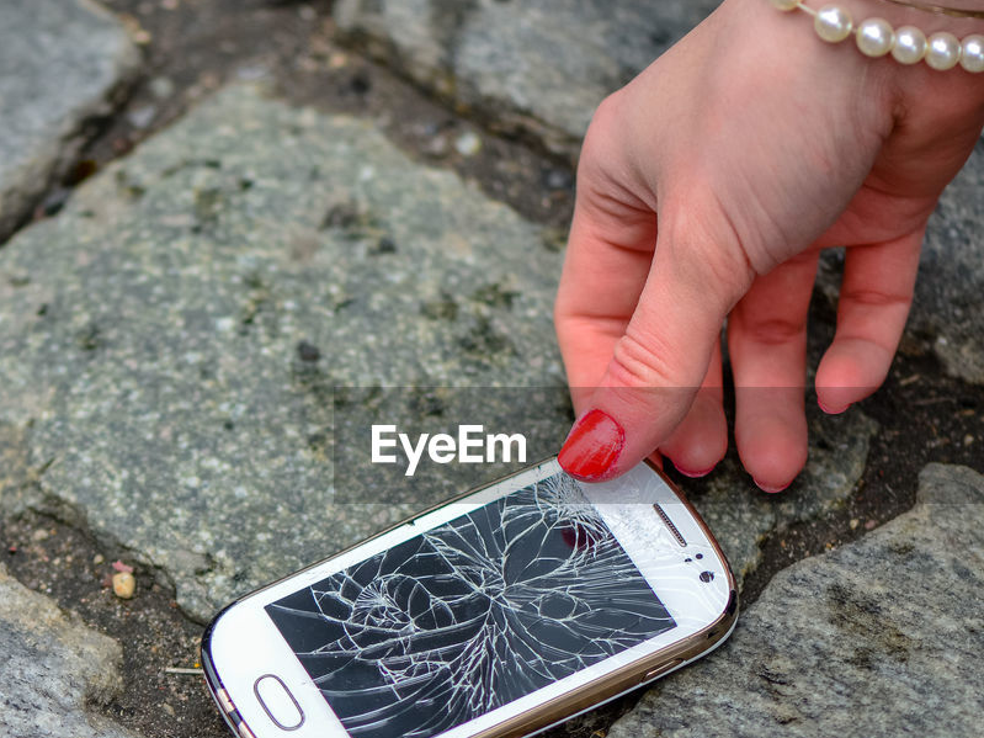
What's the extra depth of the surface at column 206, row 196 beyond the cracked phone screen at column 469, row 616? Measure in centimetres. No need to be exact. Leave out the unit.
=> 8
What's the extra depth of the surface at column 883, row 461 beyond the surface at column 780, row 113? Measure in centimetres. No need to be exact. Leave out the unit.
=> 6
The gray stone at column 248, row 348 to the cracked phone screen at column 469, row 616, how far? Measure in centimetres. No need to be exact. Leave out the unit.
=> 9
Looking at this photo, what's the depth of the smartphone? Measure in centimetres. No need to be exact. Leave out the unit.
=> 35
What's the depth to the gray stone at column 248, row 348? Measure in centimetres. No need to be exact. Leave out the unit.
=> 40
How far are the smartphone at column 468, row 631 and the surface at column 883, row 461 from each other? Measure in centimetres. No need to be exact. Leave out the unit.
=> 11
